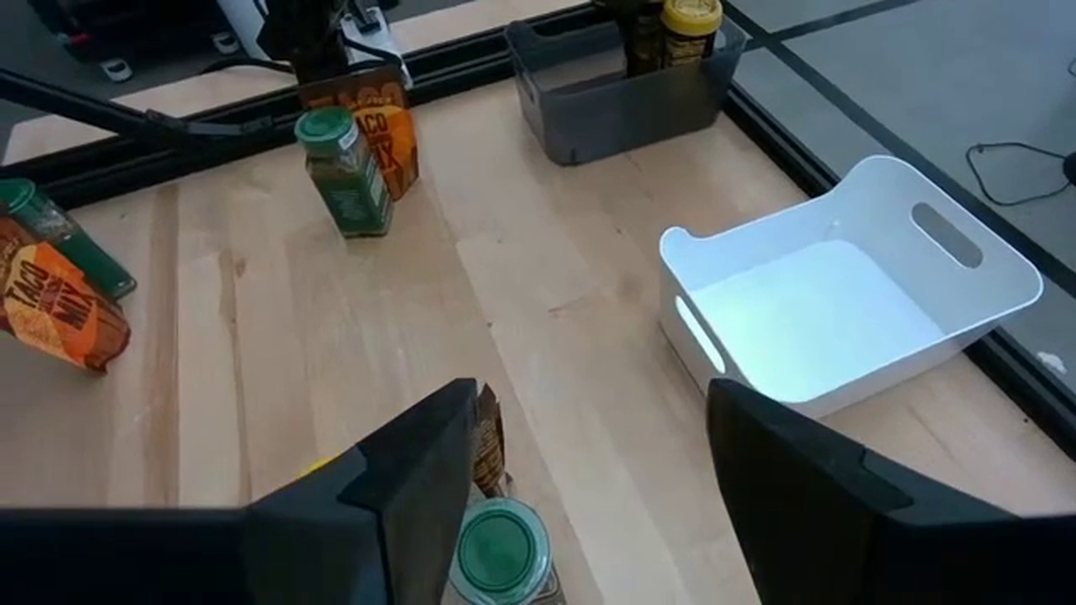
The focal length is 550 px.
### A curtain is raised over the photo from its bottom edge. Which of the green-lidded jar @ (x=342, y=162) or the green-lid jar @ (x=501, y=562) gets covered first?
the green-lid jar

### If the camera image is displayed rotated a half-turn, which side, left or right, would the packet @ (x=58, y=316) be on relative to the green-lidded jar @ (x=342, y=162)?
right

### Sorting by position in the frame with the lowest in the image listed first, which of the green-lidded jar @ (x=342, y=162) or the green-lid jar @ (x=501, y=562) comes first?
the green-lid jar

### If a text caption were centered exactly between the packet @ (x=58, y=316) and the green-lidded jar @ (x=342, y=162), on which side of the caption would the green-lidded jar @ (x=342, y=162) be: left or right?
right

### Suppose a cable pulls the green-lid jar @ (x=501, y=562) and the packet @ (x=58, y=316) toward the lens at the same speed. Does the packet @ (x=58, y=316) arrive first?
no

